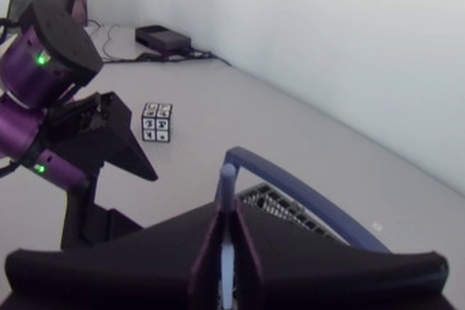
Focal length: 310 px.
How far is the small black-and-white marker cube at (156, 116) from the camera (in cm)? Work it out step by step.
Actual span ≈ 8.1 cm
Edge pixels: (156, 103), (156, 141)
Span in the image = 141 − 103 = 38 px
Distance from the camera = focal length × actual span ÷ span in the image = 310 × 8.1 ÷ 38 = 66.1 cm
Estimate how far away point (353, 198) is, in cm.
56.0
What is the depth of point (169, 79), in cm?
91.8
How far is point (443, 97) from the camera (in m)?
0.582
